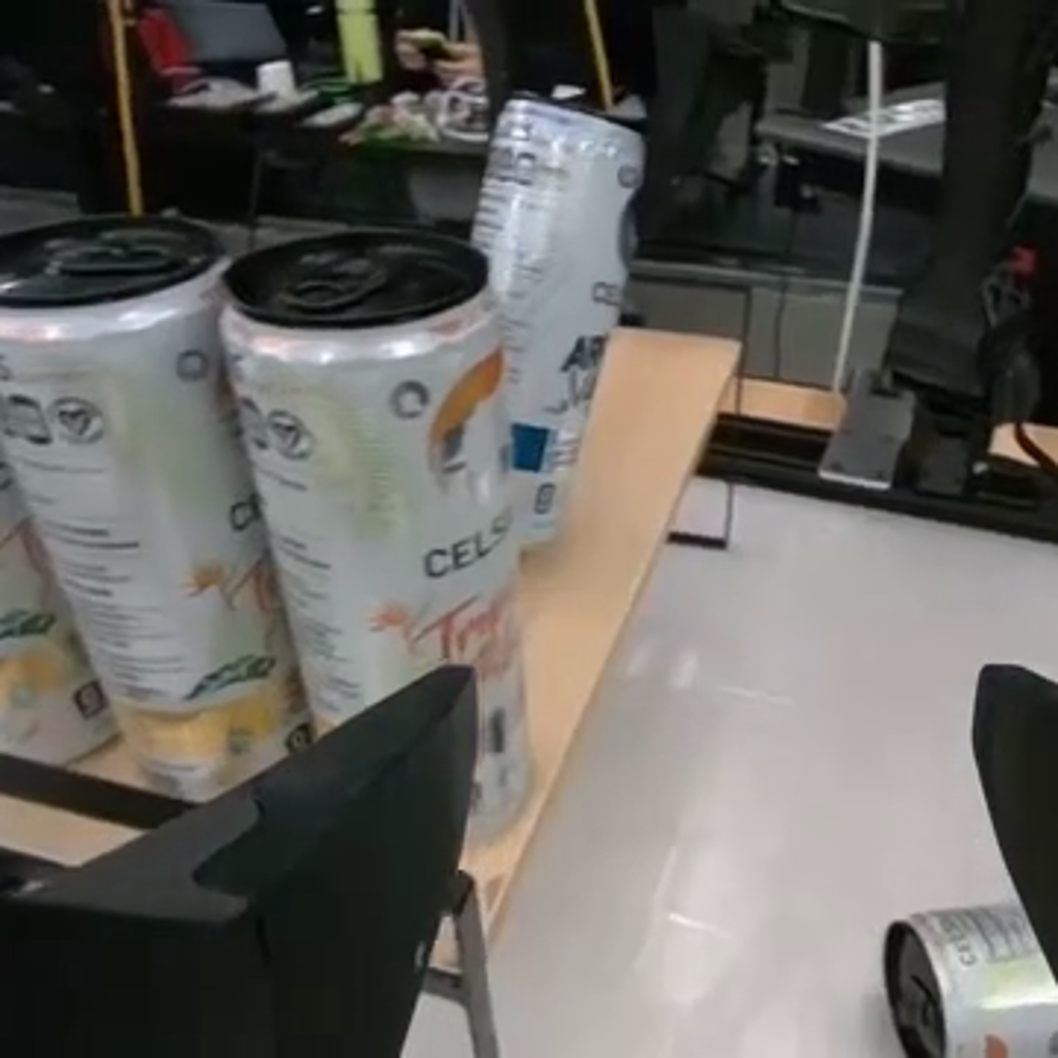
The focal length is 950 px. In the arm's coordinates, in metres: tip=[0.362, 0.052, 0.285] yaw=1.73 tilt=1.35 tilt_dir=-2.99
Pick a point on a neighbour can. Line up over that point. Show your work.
Neighbour can: at (980, 1009)
Where the gripper would land: below the image
Offset right in the image ≈ 0.117 m
Offset up in the image ≈ 0.107 m
Image right, in the arm's axes = (cos(yaw), sin(yaw)) = (cos(1.73), sin(1.73)) = (-0.159, 0.987)
Image up, in the arm's axes = (-sin(yaw), cos(yaw)) = (-0.987, -0.159)
Move = offset right × image right + offset up × image up = 0.117 × (-0.159, 0.987) + 0.107 × (-0.987, -0.159) = (-0.124, 0.098) m
Target = tip + move = (0.362, 0.052) + (-0.124, 0.098) = (0.238, 0.150) m
Distance to move = √((-0.124)² + 0.098²) = 0.158 m
Lined up before the move (within 0.02 m)? 0.158 ≥ 0.02, so no
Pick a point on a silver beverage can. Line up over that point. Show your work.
Silver beverage can: at (365, 354)
Where the gripper would land: below the image
Offset right in the image ≈ -0.061 m
Offset up in the image ≈ 0.088 m
Image right, in the arm's axes = (cos(yaw), sin(yaw)) = (cos(1.73), sin(1.73)) = (-0.159, 0.987)
Image up, in the arm's axes = (-sin(yaw), cos(yaw)) = (-0.987, -0.159)
Move = offset right × image right + offset up × image up = -0.061 × (-0.159, 0.987) + 0.088 × (-0.987, -0.159) = (-0.077, -0.074) m
Target = tip + move = (0.362, 0.052) + (-0.077, -0.074) = (0.285, -0.022) m
Distance to move = √((-0.077)² + (-0.074)²) = 0.107 m
Lined up before the move (within 0.02 m)? 0.107 ≥ 0.02, so no
